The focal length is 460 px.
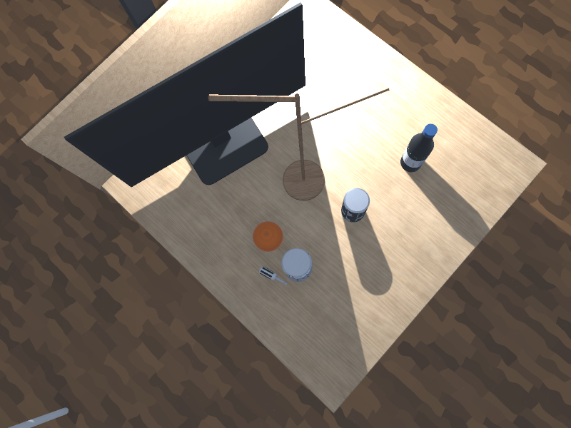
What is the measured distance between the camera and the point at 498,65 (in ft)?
7.369

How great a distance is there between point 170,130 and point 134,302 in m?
1.224

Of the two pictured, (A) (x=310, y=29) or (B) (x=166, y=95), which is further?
(A) (x=310, y=29)

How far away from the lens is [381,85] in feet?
4.492

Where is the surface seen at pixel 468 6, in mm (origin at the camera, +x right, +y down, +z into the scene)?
(918, -1039, 2326)

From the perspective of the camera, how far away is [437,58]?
227.4 cm

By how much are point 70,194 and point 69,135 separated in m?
1.442

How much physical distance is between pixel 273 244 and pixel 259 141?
0.318m

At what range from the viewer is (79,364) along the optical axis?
2.054 meters

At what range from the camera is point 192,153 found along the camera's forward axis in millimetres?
1348

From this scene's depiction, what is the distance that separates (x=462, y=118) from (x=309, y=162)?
1.502 ft

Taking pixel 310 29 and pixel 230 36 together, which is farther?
pixel 310 29

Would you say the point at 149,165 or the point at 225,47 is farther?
the point at 149,165

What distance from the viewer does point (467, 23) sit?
230.7 cm

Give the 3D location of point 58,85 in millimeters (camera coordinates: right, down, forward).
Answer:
(-1161, -654, 2370)

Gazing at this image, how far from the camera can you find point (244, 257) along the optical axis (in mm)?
1281

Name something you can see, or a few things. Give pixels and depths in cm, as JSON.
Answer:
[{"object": "can", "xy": [355, 205], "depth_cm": 117.0}, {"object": "monitor", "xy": [196, 120], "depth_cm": 113.5}, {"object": "bottle", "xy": [419, 149], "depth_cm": 115.7}, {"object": "jar", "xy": [297, 265], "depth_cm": 113.8}]

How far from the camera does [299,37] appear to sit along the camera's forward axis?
106.2 cm
